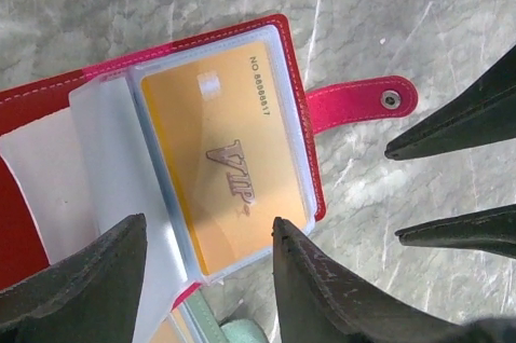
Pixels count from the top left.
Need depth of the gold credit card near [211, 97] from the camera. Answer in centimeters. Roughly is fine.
18 centimeters

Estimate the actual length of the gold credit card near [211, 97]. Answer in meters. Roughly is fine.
0.08 meters

